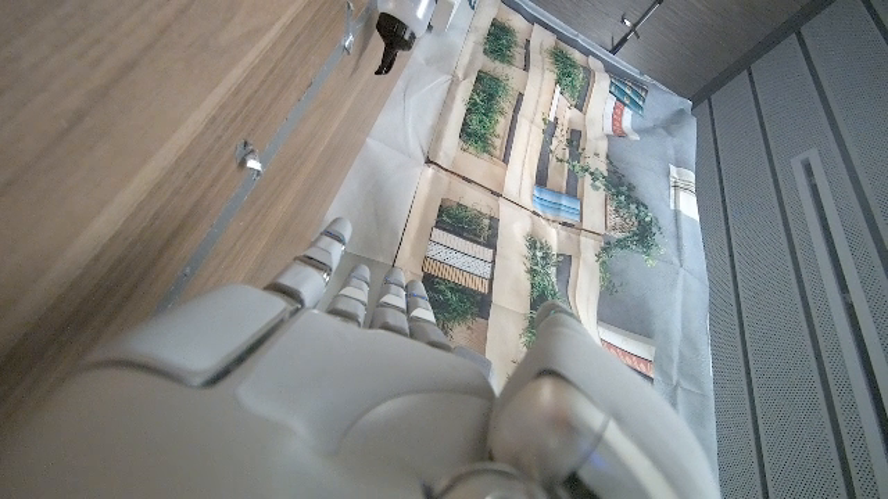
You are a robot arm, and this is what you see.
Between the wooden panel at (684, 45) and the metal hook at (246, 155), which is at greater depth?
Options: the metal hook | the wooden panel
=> the wooden panel
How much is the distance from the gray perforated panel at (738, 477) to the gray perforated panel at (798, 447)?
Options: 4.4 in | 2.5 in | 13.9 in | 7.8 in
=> 7.8 in
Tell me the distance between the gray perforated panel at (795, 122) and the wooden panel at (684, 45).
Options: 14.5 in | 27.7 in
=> 27.7 in
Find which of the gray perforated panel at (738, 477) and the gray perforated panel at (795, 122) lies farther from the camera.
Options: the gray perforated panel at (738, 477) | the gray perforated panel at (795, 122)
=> the gray perforated panel at (795, 122)
